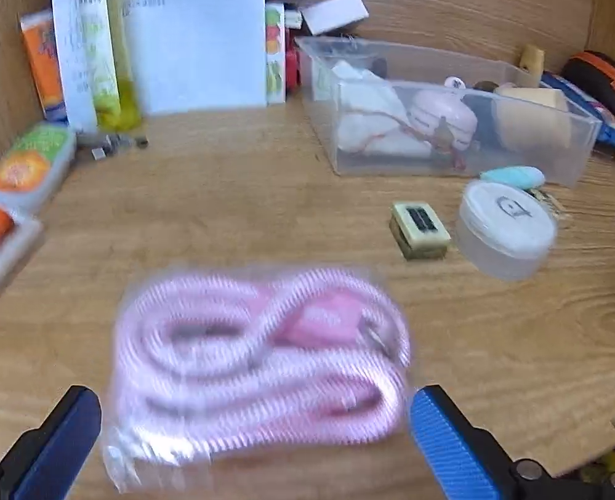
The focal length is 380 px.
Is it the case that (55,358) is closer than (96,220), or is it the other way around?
(55,358)

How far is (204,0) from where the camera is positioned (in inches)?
11.39

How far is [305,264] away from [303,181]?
0.082 meters

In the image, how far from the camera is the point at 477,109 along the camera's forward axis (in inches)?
9.53

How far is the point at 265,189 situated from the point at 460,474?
0.684 ft

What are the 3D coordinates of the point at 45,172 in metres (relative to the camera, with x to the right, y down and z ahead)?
(-0.189, -0.062, 0.225)

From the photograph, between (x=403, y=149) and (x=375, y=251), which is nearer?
(x=375, y=251)

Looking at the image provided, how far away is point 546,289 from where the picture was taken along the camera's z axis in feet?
0.646

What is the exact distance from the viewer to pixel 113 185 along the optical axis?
24.6cm

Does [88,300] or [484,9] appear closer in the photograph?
[88,300]

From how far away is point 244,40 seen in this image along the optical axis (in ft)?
1.061

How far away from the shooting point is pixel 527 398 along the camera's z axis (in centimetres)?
14.1

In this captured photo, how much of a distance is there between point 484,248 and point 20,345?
24.8cm

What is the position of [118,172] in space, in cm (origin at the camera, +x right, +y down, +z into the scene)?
(-14.3, -6.3, 26.1)

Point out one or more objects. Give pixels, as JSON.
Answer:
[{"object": "bagged pink cord", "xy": [260, 361]}]

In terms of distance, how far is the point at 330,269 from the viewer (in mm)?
195

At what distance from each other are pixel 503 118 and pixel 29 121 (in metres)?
0.414

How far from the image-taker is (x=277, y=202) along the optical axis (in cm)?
23.8
